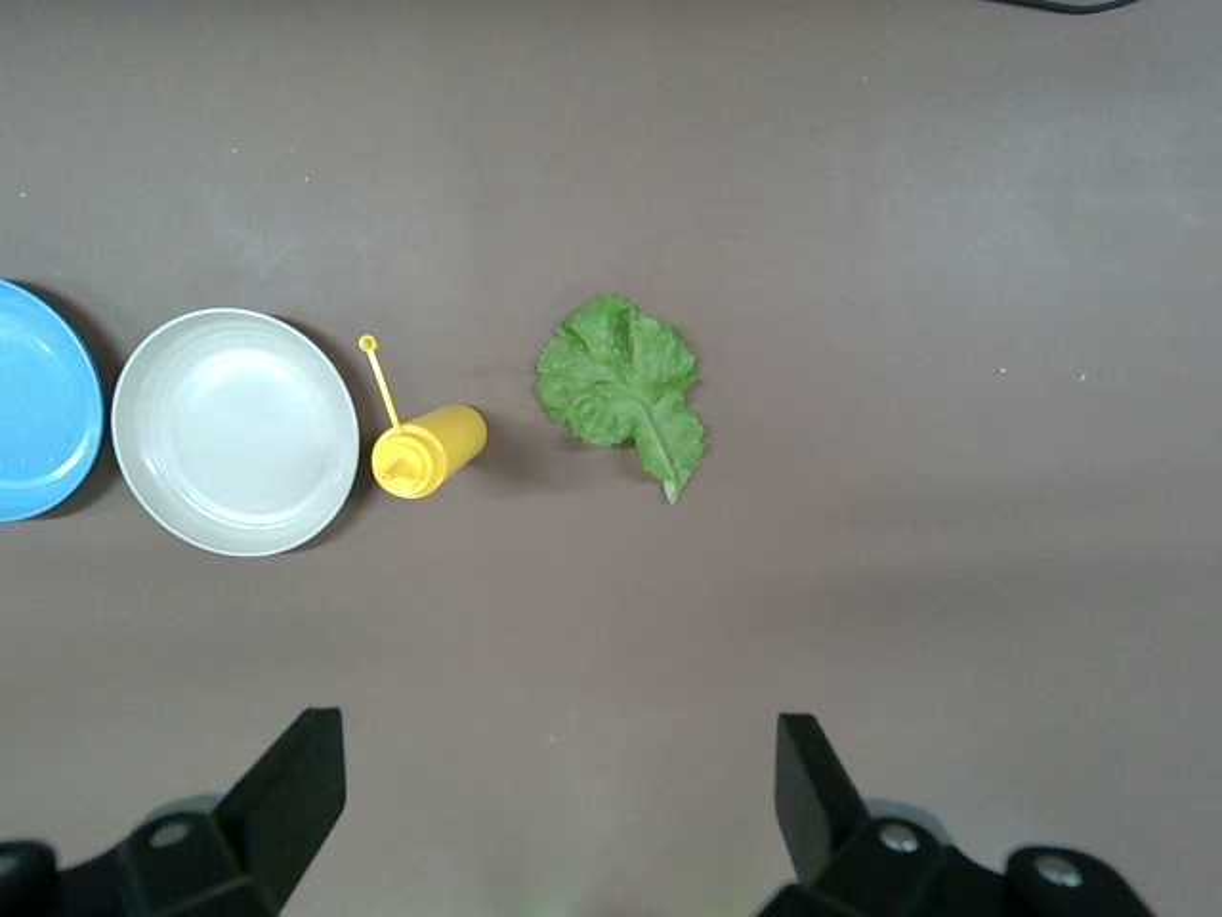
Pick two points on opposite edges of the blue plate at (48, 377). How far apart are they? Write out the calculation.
True size ≈ 15.8 cm
Opposite edges: (51, 310), (51, 507)
Size in pixels = 507 - 310 = 197 px
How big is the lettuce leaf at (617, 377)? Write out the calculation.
True size ≈ 14.1 cm
Opposite edges: (554, 335), (703, 435)
Size in pixels = sqrt((703 - 554)^2 + (435 - 335)^2) = 179 px
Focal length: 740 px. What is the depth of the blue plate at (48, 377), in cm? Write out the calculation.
Distance = focal length * true size / size in pixels = 740 * 15.8 / 197 = 59.4 cm
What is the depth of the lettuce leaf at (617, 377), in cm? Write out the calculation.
Distance = focal length * true size / size in pixels = 740 * 14.1 / 179 = 58.3 cm
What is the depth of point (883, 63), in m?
0.547
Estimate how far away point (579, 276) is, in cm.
57.9
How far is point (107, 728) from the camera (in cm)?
65.4
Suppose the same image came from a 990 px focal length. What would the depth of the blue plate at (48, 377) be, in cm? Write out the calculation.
Distance = focal length * true size / size in pixels = 990 * 15.8 / 197 = 79.4 cm
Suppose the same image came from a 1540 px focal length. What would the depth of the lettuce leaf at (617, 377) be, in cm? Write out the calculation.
Distance = focal length * true size / size in pixels = 1540 * 14.1 / 179 = 121.3 cm
